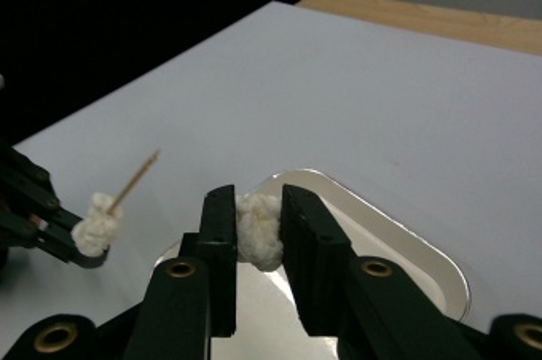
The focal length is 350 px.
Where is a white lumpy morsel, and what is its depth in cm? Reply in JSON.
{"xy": [96, 230], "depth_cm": 18.4}
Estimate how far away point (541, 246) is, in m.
0.193
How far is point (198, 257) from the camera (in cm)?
7.4
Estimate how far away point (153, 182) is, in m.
0.328
